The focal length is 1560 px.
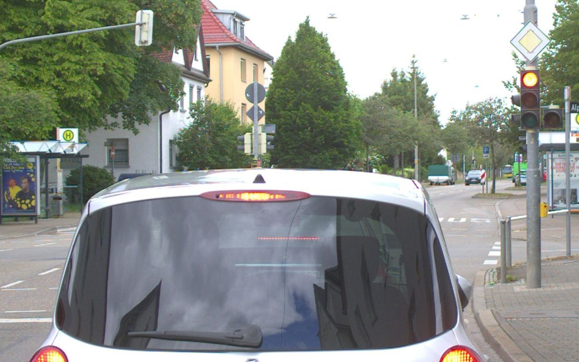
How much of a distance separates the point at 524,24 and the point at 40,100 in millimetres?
32300

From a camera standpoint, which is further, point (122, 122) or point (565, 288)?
point (122, 122)

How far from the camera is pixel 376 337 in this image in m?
4.79

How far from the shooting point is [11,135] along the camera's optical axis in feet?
168

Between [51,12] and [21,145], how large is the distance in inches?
566

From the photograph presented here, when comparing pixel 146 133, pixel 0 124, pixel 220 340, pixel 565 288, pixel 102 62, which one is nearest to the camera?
pixel 220 340

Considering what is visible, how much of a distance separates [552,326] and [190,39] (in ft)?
182

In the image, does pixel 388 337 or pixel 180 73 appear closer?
pixel 388 337

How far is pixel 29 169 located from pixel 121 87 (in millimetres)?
14273

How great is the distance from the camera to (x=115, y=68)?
62113 millimetres

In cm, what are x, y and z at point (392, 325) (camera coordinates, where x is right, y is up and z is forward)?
(32, -45, 491)

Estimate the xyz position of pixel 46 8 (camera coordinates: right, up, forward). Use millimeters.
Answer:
(-9993, 7049, 64671)

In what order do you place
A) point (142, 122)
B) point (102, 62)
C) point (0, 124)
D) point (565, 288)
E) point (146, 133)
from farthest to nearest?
point (146, 133)
point (142, 122)
point (102, 62)
point (0, 124)
point (565, 288)

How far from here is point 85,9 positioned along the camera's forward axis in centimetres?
6300

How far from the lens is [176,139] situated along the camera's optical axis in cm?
7955

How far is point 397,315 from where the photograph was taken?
16.1 ft

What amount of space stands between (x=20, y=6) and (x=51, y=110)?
37.8ft

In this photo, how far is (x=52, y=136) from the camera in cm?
6225

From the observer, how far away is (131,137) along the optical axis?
79.4 meters

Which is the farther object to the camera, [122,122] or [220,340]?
[122,122]

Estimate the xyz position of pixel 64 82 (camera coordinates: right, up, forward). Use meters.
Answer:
(-8.90, 3.88, 62.17)

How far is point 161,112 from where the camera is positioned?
69.1m

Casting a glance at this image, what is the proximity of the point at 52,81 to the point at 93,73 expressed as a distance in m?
1.83
